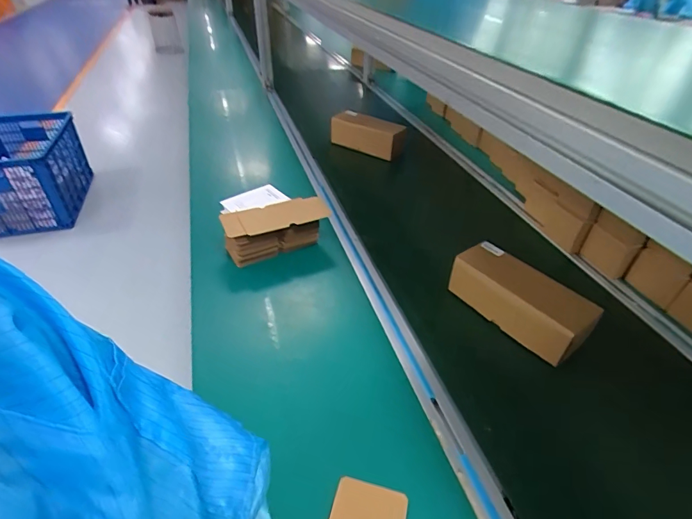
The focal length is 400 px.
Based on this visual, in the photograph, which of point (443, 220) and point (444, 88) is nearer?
point (444, 88)

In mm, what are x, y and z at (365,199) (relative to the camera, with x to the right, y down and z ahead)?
(64, -196, 1304)

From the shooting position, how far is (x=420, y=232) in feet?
3.834

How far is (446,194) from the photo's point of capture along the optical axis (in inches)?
44.11

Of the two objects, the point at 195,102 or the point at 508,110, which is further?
the point at 195,102

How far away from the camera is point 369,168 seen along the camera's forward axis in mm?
1266

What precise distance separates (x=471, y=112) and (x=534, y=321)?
35.5 cm

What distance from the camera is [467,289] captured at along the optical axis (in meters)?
0.714

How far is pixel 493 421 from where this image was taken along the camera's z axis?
2.356ft

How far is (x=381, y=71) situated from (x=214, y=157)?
3.217ft

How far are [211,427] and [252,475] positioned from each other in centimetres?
4.3

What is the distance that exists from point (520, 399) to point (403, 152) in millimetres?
735

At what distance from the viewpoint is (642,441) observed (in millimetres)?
630

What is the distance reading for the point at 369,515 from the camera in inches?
17.38

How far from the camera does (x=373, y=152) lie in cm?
123.8

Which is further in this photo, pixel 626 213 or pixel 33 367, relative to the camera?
pixel 626 213

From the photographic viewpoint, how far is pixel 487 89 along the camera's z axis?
40.8 centimetres

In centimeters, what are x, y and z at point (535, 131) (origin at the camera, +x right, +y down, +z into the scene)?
(16.3, -11.0, 34.2)

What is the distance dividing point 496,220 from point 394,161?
345mm

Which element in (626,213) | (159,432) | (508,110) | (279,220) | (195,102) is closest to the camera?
(159,432)

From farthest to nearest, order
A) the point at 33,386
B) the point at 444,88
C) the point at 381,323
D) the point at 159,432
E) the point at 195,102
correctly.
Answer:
the point at 195,102 → the point at 381,323 → the point at 444,88 → the point at 159,432 → the point at 33,386

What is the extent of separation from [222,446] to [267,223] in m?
0.524

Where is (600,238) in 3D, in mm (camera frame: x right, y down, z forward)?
(529, -45, 827)
